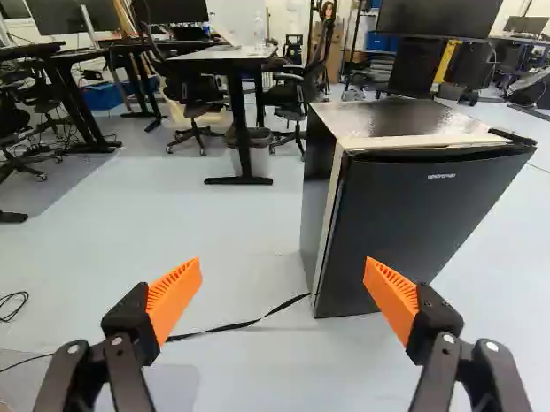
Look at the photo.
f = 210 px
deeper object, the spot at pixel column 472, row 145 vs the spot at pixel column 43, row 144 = The spot at pixel column 43, row 144.
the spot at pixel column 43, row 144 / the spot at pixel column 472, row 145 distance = 3.869 m.
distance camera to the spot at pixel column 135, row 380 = 0.084 m.
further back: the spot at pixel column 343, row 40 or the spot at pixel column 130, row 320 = The spot at pixel column 343, row 40.
